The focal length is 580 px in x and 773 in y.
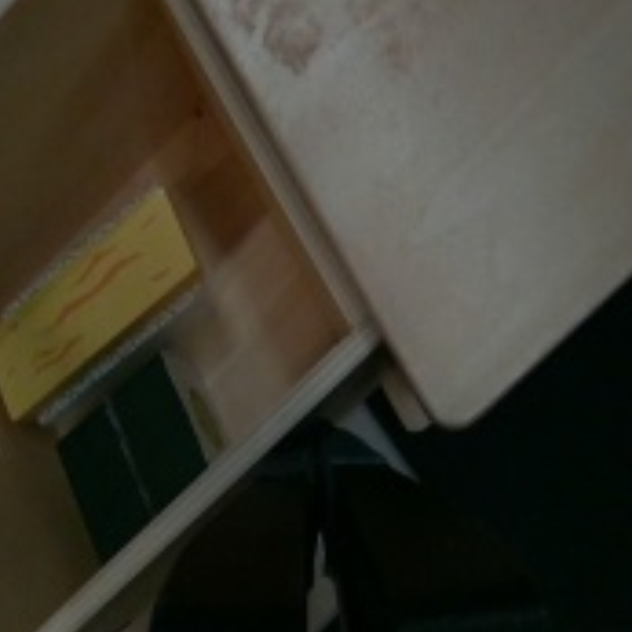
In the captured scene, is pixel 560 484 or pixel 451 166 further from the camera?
pixel 560 484

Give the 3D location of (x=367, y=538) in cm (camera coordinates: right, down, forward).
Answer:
(0.8, 2.6, 8.7)

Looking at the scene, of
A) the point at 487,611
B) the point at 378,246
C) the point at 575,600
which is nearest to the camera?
the point at 487,611

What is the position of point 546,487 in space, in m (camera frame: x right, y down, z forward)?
(0.084, 0.047, 0.211)

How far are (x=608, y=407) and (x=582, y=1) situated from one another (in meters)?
0.140

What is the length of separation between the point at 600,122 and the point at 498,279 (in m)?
0.027

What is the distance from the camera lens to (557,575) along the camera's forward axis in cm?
20.6

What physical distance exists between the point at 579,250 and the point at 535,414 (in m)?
0.124

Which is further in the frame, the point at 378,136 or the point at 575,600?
the point at 575,600

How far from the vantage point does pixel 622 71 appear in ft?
0.340

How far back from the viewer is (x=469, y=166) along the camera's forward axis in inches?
4.09

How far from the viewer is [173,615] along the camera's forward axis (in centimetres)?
7.0

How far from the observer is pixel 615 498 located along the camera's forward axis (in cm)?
20.9

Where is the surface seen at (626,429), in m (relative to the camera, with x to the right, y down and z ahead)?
(0.112, 0.031, 0.212)

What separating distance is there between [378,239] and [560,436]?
0.463 ft

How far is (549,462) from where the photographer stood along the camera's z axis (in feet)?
0.695

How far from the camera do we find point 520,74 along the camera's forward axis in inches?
4.13

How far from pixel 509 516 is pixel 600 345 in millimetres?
58

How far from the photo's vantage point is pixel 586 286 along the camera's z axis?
101 millimetres

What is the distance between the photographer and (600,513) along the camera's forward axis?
209 millimetres

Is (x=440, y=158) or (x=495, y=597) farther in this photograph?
(x=440, y=158)

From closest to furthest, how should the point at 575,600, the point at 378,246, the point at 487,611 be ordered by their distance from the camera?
the point at 487,611
the point at 378,246
the point at 575,600
